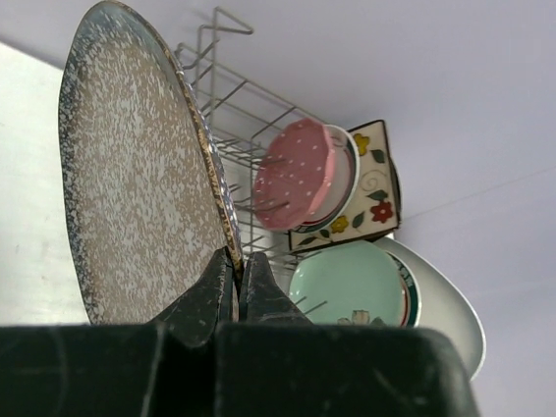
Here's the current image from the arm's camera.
Looking through the camera, point (238, 283) is about 11.4 centimeters away.
Between point (454, 314) and point (515, 348), the one that lies farther from the camera is point (515, 348).
Of point (460, 51) and point (115, 291), the camera is farther from point (460, 51).
The image puts point (326, 26) at a depth of 53.6 centimeters.
The estimated depth of point (333, 283) from the camera is 65.6 centimeters.
Point (326, 26) and point (515, 348) are 77.3 centimeters apart.
